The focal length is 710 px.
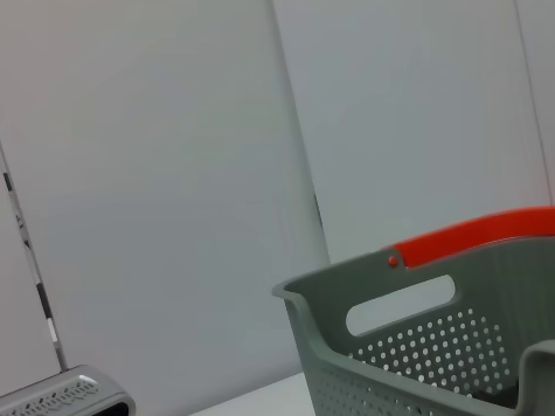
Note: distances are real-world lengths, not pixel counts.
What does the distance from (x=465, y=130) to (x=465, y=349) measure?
217mm

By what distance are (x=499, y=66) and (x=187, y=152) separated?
0.41m

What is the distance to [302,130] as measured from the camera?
3.106 ft

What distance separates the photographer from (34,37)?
0.83m

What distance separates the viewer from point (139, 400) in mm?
886

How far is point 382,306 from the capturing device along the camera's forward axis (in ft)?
3.01

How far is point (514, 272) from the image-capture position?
24.23 inches

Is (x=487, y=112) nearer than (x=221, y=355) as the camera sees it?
Yes

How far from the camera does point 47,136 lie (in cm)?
83.9

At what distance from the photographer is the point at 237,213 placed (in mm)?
929

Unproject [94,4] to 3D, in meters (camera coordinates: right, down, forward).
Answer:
(-0.216, -0.240, 0.853)

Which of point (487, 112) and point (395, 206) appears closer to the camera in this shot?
point (487, 112)

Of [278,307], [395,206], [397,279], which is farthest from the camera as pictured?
[278,307]

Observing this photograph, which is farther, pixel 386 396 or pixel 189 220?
pixel 189 220

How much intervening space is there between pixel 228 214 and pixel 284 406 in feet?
0.83

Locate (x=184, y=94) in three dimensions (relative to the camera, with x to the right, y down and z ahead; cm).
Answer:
(-11.7, -14.3, 89.7)

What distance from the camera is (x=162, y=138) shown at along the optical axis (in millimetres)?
889

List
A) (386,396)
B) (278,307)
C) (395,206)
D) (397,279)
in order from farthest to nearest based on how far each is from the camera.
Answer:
(278,307), (395,206), (397,279), (386,396)

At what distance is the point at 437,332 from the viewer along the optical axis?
0.60m

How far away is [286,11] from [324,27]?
8.0cm

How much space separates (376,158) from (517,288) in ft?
0.87

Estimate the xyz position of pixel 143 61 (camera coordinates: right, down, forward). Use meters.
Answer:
(-0.164, -0.179, 0.877)

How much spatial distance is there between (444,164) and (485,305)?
172 mm
